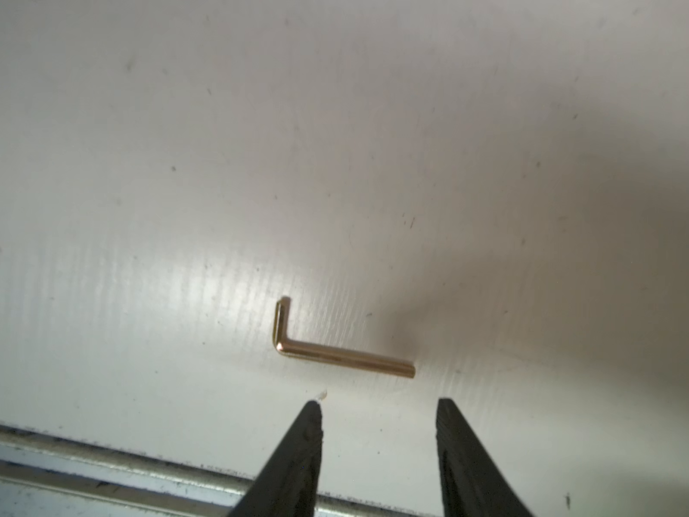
In this image, how far are the gripper's fingertips from the brass hex key @ (344,353)? -> 46 mm
In this image, how far are the gripper's fingertips from the aluminium rail @ (89,465)? -> 150 mm
